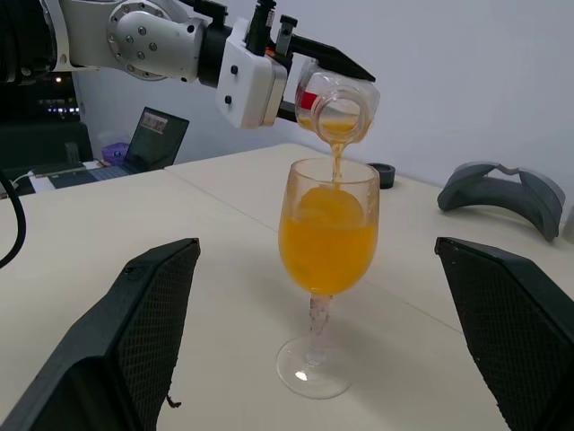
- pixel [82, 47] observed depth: 253 mm.
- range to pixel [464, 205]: 562 mm.
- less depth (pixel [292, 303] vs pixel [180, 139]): Pixel [292, 303].
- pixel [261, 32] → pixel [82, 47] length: 139 mm.
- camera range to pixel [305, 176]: 214 mm.
